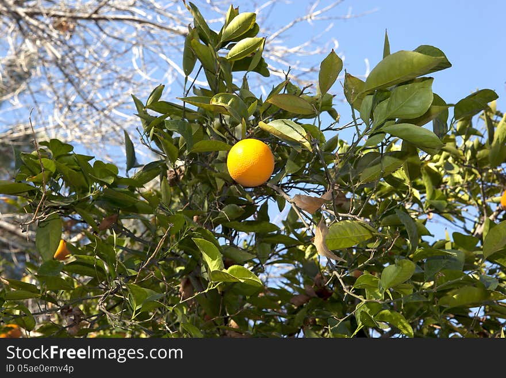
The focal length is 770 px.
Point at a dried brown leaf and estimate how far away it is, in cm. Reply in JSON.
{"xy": [322, 243], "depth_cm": 112.6}
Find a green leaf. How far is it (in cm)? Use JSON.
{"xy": [400, 69], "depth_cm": 112.3}
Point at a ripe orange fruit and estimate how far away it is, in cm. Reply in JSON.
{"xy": [250, 162], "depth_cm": 123.9}
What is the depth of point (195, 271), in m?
1.497
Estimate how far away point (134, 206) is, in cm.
138.4
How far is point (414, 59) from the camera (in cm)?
110.9
